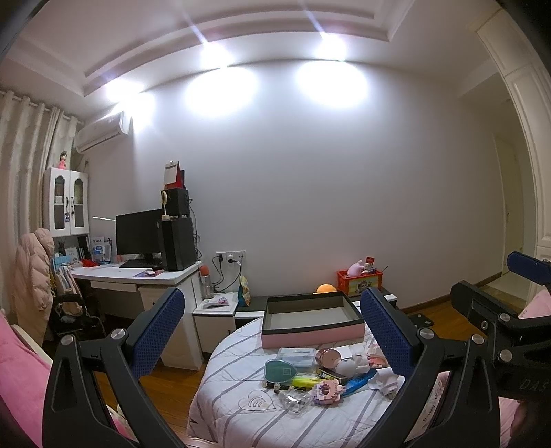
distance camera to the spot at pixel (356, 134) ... 161.2 centimeters
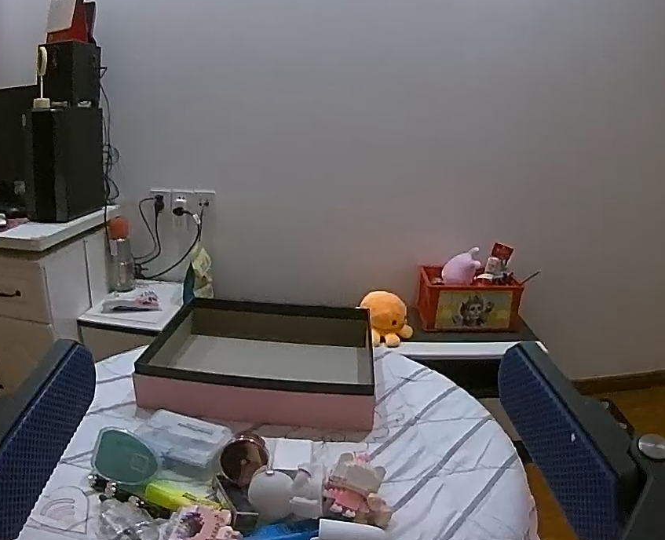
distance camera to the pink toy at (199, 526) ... 34.5 centimeters
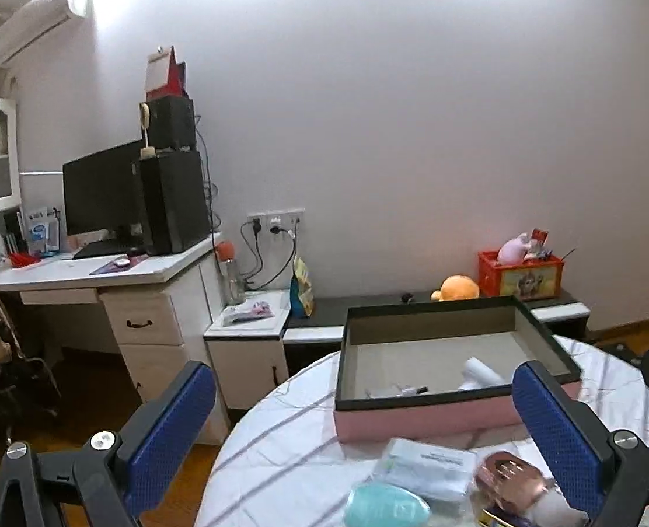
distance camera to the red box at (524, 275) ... 124.4 centimeters
